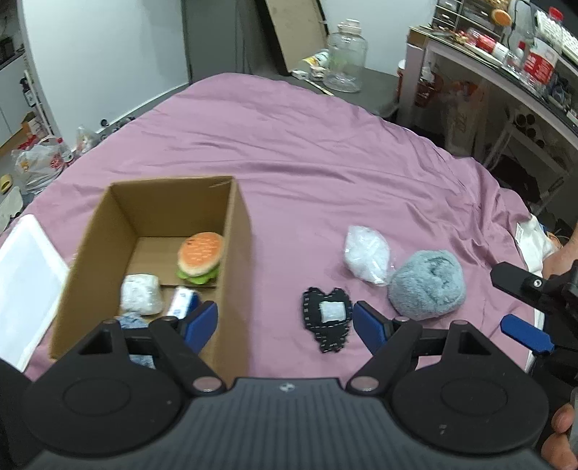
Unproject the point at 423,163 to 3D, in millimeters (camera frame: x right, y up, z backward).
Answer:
(251, 144, -432)

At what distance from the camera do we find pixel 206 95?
0.552 m

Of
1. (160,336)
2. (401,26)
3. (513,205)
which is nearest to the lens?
(160,336)

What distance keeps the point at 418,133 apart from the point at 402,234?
73.4cm

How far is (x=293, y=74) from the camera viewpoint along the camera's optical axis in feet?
2.372

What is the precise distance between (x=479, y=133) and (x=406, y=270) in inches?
27.83

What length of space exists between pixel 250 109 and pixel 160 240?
349 mm

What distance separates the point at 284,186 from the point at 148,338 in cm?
31.9

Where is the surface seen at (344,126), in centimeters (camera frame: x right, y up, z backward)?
(11.2, 22.3, -47.9)

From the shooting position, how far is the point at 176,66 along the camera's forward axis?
1305 millimetres

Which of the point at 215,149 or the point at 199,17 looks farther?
the point at 199,17

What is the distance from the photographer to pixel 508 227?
36.8cm

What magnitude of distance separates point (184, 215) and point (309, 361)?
0.203 m

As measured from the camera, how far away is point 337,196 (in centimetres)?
36.9

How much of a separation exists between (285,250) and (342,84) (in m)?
0.574

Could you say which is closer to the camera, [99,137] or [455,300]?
[455,300]

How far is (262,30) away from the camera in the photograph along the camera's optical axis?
63.2 centimetres

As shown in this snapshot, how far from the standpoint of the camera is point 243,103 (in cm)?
52.1

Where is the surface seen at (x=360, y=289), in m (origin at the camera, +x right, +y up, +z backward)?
(0.085, -0.054, -0.296)

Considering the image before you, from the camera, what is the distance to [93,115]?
3.406 feet

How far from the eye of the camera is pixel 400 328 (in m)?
0.089

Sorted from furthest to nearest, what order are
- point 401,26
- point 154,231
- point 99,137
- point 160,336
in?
point 99,137 → point 401,26 → point 154,231 → point 160,336
